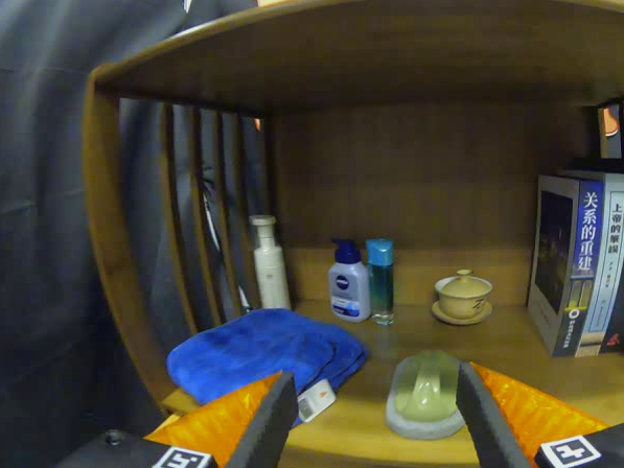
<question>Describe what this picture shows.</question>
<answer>A gripper with orange fingers reaches toward a wooden shelf holding a blue cloth, several bottles, a lidded cup on a saucer, a pale green object on a light base and some books.</answer>
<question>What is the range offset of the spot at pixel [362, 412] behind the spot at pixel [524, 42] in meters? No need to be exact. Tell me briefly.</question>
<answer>Something like 0.10 meters.</answer>
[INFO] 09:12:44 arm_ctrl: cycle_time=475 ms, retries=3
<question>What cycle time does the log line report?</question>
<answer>475 ms</answer>
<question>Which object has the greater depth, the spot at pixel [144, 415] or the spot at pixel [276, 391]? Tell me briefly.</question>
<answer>The spot at pixel [144, 415] is the farther one.</answer>
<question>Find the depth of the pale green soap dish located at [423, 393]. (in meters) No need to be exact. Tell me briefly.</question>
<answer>I'd say 0.26 meters.</answer>
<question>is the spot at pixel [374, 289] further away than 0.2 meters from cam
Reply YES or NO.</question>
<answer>YES</answer>
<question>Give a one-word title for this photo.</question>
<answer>Shelf</answer>
